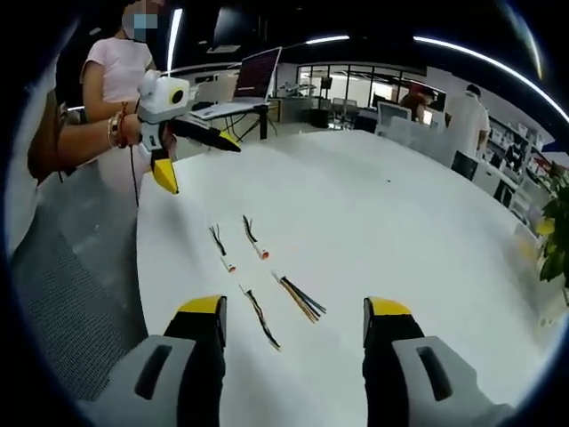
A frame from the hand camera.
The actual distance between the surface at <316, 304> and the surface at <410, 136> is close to 1.108m.
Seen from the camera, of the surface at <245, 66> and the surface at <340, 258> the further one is the surface at <245, 66>.
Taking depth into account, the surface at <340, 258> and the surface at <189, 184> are 0.380m apart.
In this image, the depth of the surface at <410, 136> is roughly 0.869m.
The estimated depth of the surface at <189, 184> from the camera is 0.411m.
